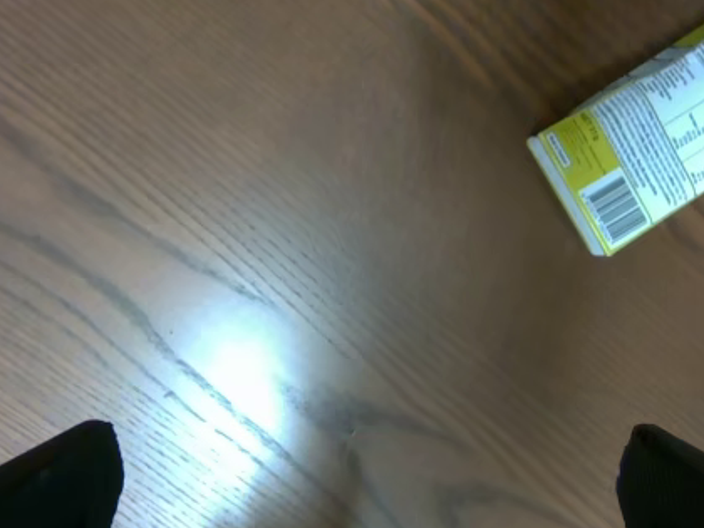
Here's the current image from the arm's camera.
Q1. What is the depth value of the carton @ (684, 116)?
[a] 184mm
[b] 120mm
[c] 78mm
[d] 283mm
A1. d

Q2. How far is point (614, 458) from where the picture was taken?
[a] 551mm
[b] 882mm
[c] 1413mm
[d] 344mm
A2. d

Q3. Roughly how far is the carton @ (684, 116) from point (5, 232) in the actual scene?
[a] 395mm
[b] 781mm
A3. a

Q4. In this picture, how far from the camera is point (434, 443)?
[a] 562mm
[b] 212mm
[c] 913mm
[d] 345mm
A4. d

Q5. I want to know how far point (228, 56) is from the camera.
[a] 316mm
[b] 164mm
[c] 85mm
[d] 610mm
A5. a

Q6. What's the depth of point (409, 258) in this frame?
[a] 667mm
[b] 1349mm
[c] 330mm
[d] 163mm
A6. c

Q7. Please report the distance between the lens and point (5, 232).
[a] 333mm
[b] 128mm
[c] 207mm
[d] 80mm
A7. a

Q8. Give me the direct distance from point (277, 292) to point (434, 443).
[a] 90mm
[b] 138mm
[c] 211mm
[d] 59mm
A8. b

